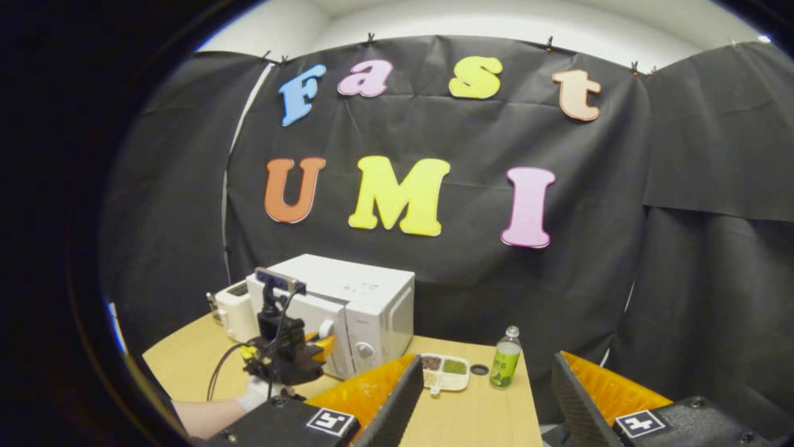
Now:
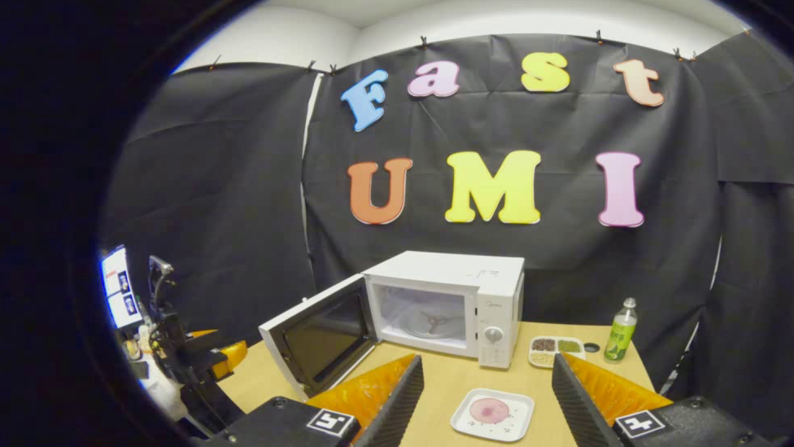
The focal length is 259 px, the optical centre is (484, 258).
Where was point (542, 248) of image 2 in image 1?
[440, 262]
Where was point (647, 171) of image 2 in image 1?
[563, 190]
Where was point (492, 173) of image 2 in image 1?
[399, 180]
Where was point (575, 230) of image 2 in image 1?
[476, 246]
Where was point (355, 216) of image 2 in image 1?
[268, 213]
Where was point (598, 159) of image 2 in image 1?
[509, 173]
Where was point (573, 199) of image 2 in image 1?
[477, 214]
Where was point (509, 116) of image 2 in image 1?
[427, 122]
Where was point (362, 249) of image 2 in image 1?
[271, 247]
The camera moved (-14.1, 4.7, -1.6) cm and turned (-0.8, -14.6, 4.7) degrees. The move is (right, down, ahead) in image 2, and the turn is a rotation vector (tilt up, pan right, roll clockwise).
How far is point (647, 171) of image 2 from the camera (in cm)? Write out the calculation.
Match in image 1: (563, 190)
Lens distortion: too large to triangulate
Depth ≈ 75.2 cm
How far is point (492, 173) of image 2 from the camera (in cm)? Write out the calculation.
Match in image 1: (399, 180)
Lens distortion: too large to triangulate
Depth ≈ 93.4 cm
